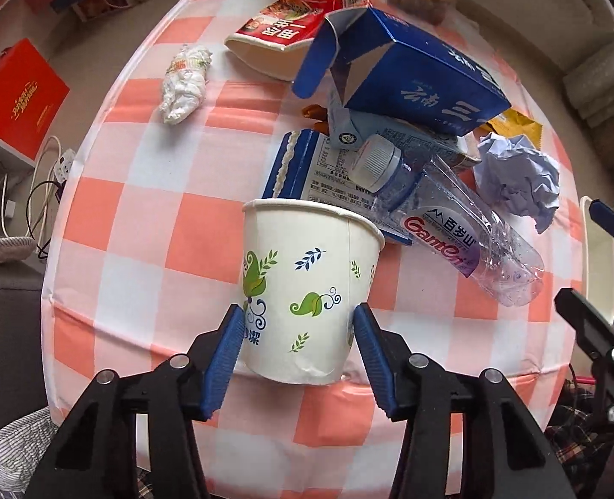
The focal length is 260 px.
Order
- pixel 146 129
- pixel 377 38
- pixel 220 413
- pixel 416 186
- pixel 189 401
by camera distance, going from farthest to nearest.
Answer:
pixel 146 129 → pixel 220 413 → pixel 416 186 → pixel 377 38 → pixel 189 401

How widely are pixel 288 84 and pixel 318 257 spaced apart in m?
0.171

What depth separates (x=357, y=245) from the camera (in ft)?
0.393

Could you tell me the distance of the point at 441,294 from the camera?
186 mm

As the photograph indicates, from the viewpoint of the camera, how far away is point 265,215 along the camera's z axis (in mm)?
114

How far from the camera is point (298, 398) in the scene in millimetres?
163

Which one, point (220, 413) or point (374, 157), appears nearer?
point (374, 157)

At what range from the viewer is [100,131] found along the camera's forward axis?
172 mm

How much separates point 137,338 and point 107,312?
3.3cm

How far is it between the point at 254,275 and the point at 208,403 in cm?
6.2

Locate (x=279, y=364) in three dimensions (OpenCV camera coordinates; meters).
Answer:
(-0.012, 0.051, 0.109)

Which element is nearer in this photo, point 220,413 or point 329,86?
point 220,413

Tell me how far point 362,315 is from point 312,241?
0.039 m

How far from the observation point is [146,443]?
14.3 cm

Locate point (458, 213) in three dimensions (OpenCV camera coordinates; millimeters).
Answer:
(81, -19, 123)

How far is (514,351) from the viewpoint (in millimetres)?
187

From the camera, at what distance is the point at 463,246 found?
0.422 feet

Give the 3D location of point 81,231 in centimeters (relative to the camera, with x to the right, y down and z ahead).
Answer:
(-18.8, -1.4, 16.1)

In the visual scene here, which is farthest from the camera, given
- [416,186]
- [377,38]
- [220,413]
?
[220,413]

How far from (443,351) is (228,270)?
0.577 feet

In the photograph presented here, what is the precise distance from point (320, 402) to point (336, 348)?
0.258ft

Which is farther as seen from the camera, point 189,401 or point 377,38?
point 377,38

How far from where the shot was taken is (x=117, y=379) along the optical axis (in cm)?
6.1
